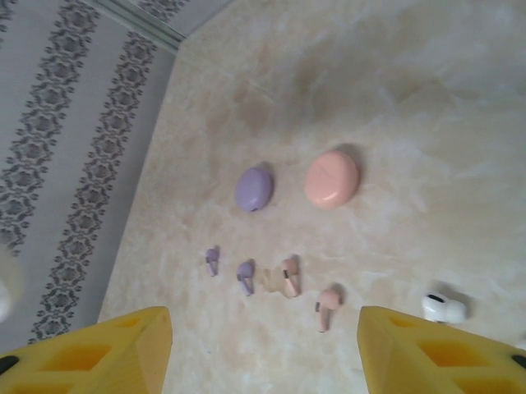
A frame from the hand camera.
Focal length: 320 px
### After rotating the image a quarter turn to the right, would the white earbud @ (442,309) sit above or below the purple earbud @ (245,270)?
below

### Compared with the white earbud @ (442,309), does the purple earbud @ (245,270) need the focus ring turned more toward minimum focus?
no

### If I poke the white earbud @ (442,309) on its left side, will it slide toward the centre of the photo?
no

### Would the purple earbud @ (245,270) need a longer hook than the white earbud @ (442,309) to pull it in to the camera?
yes

